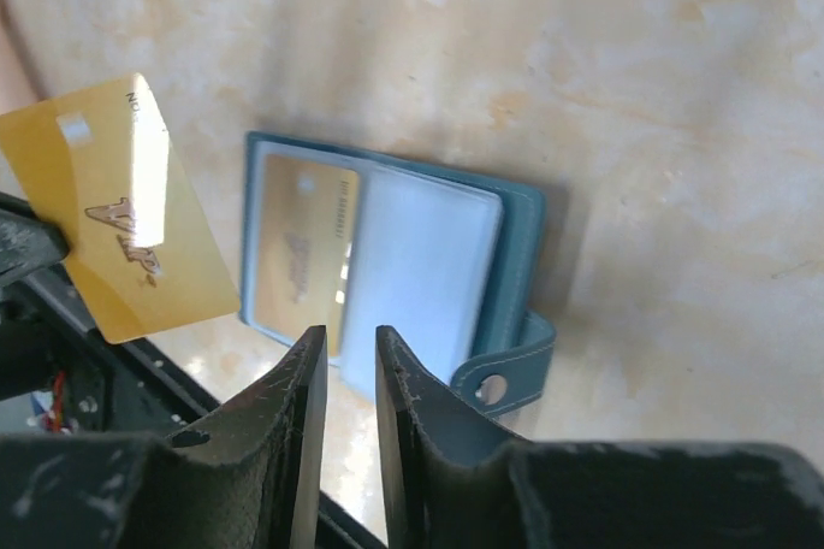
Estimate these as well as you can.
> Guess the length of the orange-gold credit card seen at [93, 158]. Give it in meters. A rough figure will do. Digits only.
0.08
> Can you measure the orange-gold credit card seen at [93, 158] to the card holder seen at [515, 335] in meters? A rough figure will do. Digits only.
0.15
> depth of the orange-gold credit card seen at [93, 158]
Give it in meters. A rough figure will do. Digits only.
0.17
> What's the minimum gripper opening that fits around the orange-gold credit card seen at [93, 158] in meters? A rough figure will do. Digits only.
0.05
